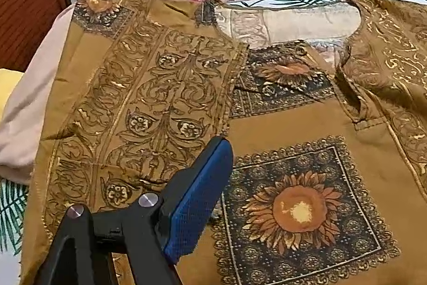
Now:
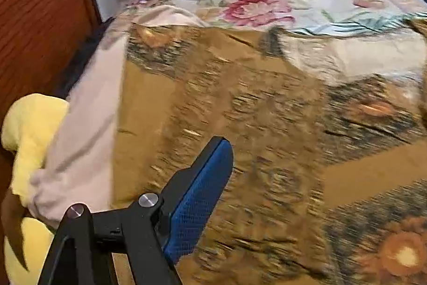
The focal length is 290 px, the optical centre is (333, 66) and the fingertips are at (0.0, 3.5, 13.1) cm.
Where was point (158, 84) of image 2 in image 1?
[95, 42]
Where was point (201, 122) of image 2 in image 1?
[127, 76]
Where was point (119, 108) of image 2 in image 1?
[60, 61]
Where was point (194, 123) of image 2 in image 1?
[121, 76]
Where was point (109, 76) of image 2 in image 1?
[57, 38]
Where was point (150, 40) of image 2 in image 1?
[94, 6]
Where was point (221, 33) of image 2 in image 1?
[160, 2]
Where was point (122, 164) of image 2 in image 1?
[54, 107]
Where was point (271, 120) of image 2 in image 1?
[189, 75]
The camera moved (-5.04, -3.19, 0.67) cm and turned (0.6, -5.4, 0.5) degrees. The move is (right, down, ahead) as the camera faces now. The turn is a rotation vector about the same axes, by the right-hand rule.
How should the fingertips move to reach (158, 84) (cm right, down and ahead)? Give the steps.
Same point in image 1: (95, 42)
Lens distortion: too large to triangulate
Estimated depth ~ 20.6 cm
Right of the camera ~ -14.3 cm
Down from the camera ~ 1.5 cm
From the fingertips = (right, down, depth) - fingertips = (-14.3, 1.5, 20.6) - (0.0, 3.5, 13.1) = (-14.3, -2.0, 7.5) cm
Is that point where the fingertips would close? no
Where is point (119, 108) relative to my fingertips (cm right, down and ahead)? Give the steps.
Same point in image 1: (60, 61)
Lens distortion: too large to triangulate
Estimated depth ~ 17.6 cm
Right of the camera ~ -16.3 cm
Down from the camera ~ 3.2 cm
From the fingertips = (right, down, depth) - fingertips = (-16.3, 3.2, 17.6) - (0.0, 3.5, 13.1) = (-16.3, -0.3, 4.5) cm
Is that point where the fingertips would close? no
